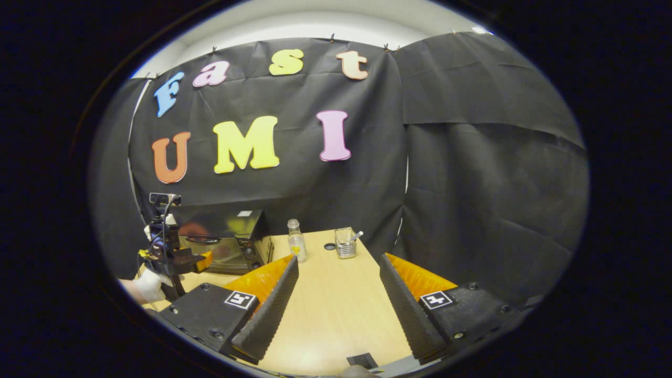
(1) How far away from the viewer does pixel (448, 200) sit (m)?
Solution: Approx. 0.645 m
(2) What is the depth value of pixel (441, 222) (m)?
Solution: Approx. 0.688 m
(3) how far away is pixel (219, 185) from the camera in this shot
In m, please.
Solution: Approx. 0.679 m
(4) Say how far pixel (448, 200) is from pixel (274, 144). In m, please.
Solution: Approx. 0.871 m
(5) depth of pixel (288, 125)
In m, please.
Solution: Approx. 0.731 m
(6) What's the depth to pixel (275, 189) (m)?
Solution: Approx. 0.786 m
